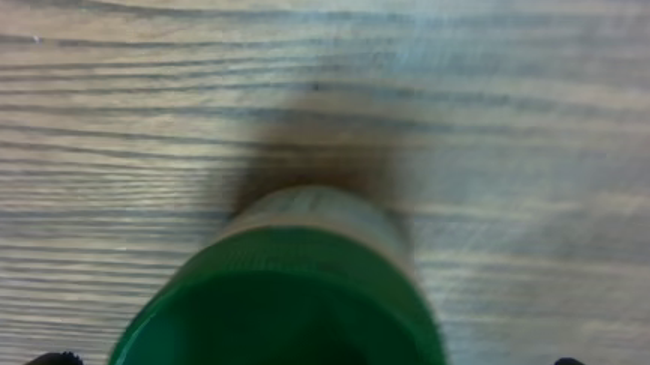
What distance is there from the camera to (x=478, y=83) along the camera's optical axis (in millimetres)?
154

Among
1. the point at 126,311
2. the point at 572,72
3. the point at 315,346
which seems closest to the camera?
the point at 315,346

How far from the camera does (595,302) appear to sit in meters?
0.161

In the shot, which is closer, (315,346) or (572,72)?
(315,346)

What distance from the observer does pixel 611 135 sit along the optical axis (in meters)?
0.153

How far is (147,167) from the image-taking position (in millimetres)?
165

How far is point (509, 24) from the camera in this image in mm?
151

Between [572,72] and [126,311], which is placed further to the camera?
[126,311]

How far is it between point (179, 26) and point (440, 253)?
0.113 meters

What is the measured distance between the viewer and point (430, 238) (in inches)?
6.37

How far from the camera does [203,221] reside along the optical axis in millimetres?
166

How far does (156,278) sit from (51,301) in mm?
42

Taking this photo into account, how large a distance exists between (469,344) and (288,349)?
0.103m

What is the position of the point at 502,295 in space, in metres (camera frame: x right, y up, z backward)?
(0.059, -0.038, -0.163)

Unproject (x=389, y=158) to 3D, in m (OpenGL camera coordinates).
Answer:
(0.021, 0.008, -0.159)

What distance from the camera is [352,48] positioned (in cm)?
15.5

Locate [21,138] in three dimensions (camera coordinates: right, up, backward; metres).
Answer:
(-0.106, 0.015, -0.167)

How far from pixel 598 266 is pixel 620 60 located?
0.065 meters

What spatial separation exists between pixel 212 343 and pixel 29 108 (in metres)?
0.126

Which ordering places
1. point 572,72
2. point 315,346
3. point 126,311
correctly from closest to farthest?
point 315,346 → point 572,72 → point 126,311

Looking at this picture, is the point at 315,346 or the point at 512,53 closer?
the point at 315,346

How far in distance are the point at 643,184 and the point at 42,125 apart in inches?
7.83

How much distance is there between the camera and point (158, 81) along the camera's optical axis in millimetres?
161
